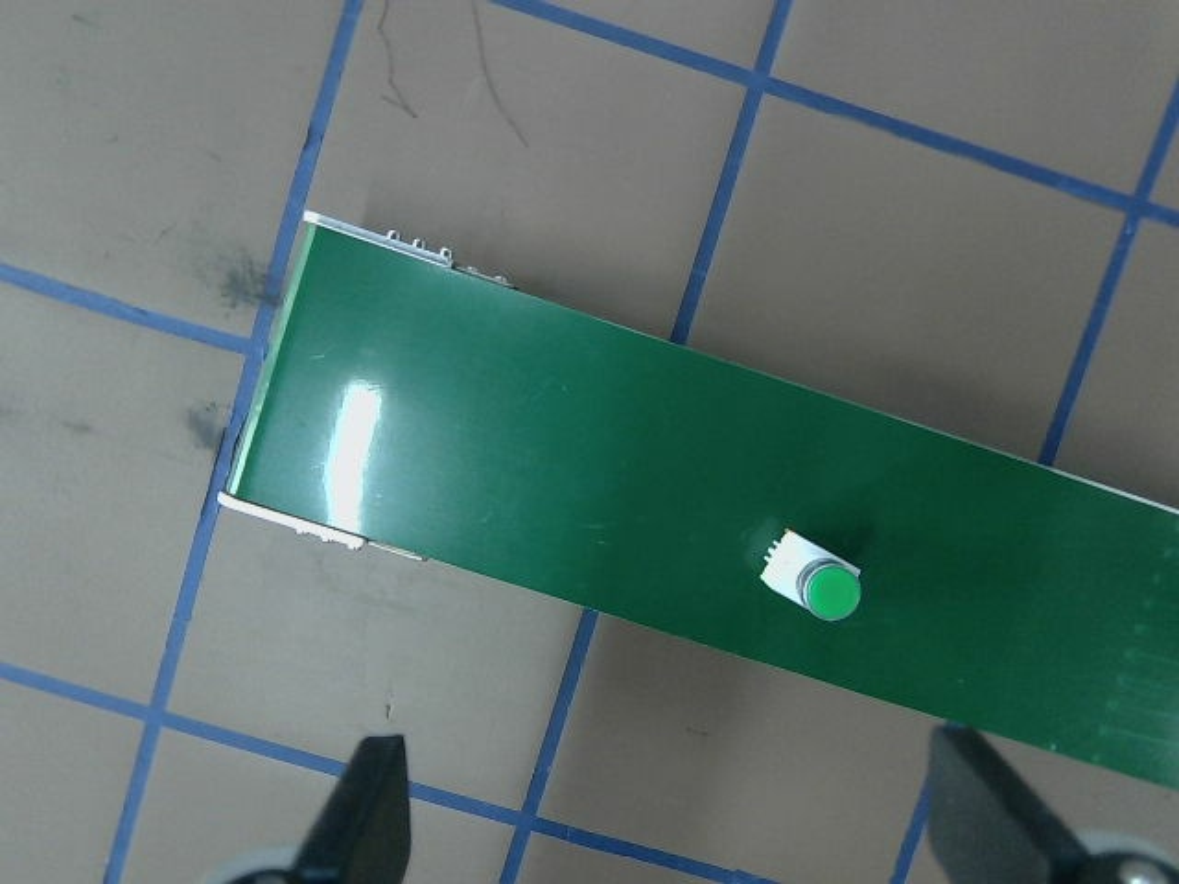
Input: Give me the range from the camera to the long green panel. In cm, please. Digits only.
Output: 45.1
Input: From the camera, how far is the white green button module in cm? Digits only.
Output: 41.9
